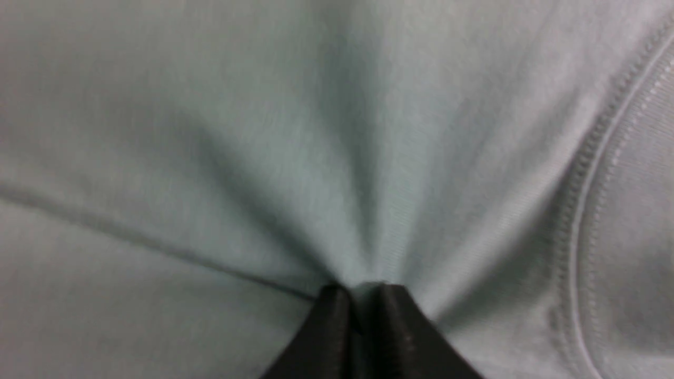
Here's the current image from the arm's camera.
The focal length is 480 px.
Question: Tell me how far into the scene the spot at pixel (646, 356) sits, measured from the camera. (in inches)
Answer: About 5.2 in

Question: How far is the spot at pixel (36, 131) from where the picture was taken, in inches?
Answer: About 4.5 in

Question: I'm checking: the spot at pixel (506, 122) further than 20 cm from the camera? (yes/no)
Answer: No

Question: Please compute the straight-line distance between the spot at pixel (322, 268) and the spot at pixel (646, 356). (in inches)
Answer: About 3.7 in

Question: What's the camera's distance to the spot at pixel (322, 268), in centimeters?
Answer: About 12.4 cm

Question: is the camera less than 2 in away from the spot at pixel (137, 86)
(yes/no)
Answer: No

